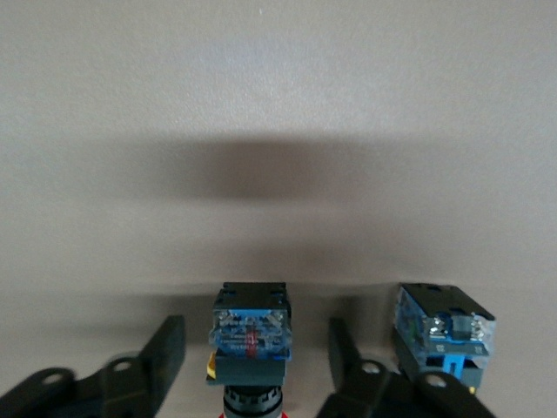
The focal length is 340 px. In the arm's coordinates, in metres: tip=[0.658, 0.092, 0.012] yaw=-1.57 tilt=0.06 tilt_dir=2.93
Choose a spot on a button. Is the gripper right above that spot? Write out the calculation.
Button: at (251, 335)
Spot straight below the gripper: (258, 333)
Gap right in the image ≈ -0.002 m
Gap up in the image ≈ 0.008 m
Image right, in the arm's axes = (cos(yaw), sin(yaw)) = (cos(-1.57), sin(-1.57)) = (0.001, -1.000)
Image up, in the arm's axes = (-sin(yaw), cos(yaw)) = (1.000, 0.001)
Move = gap right × image right + gap up × image up = -0.002 × (0.001, -1.000) + 0.008 × (1.000, 0.001) = (0.008, 0.002) m
Target = tip + move = (0.658, 0.092) + (0.008, 0.002) = (0.666, 0.094) m
Distance to move = √(0.008² + 0.002²) = 0.008 m
Lined up (within 0.02 m)? 0.008 < 0.02, so yes
